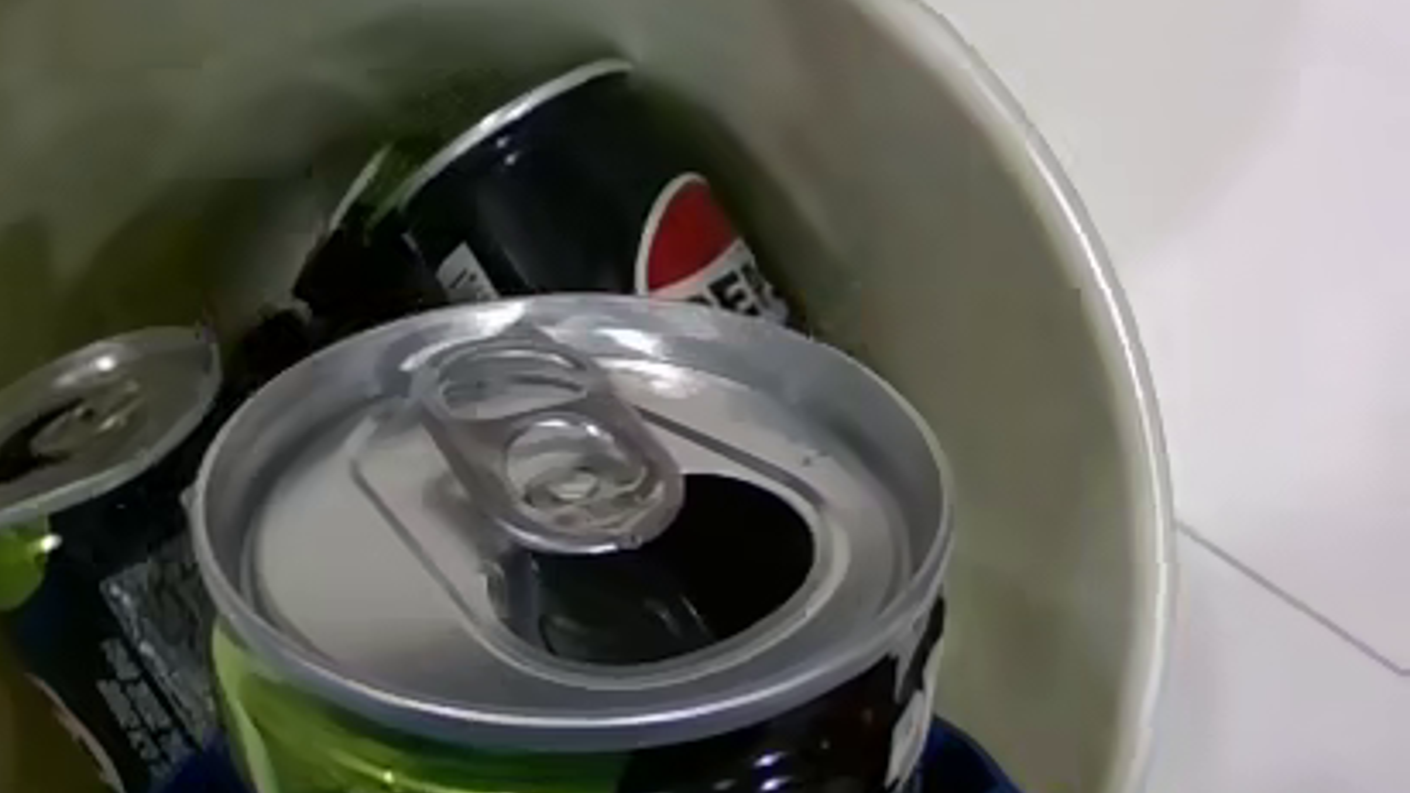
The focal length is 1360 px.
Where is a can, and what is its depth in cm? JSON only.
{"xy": [70, 506], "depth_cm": 20.5}
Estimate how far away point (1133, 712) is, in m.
0.184
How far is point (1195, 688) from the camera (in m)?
0.424
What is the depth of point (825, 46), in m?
0.195
